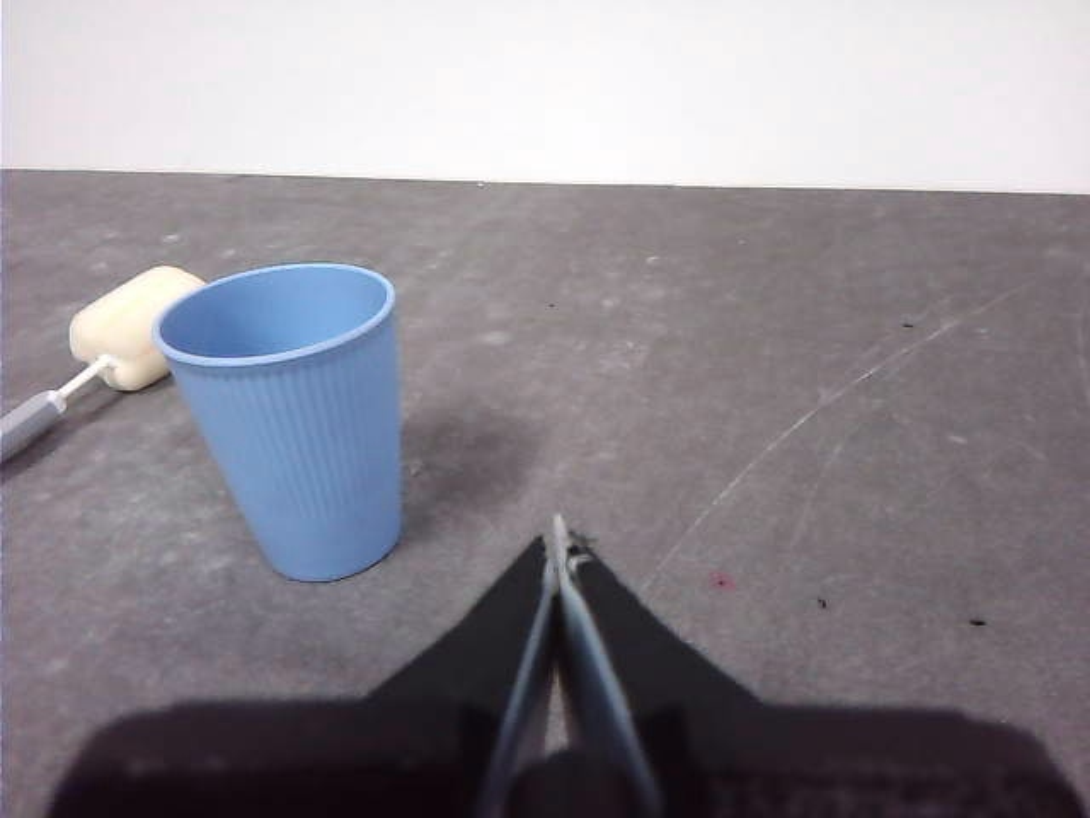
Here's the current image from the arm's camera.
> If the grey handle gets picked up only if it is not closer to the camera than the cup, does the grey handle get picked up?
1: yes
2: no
1
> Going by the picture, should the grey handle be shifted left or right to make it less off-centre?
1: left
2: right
2
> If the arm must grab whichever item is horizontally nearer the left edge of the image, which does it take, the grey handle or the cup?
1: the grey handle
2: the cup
1
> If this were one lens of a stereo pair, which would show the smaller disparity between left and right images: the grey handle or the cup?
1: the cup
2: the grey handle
2
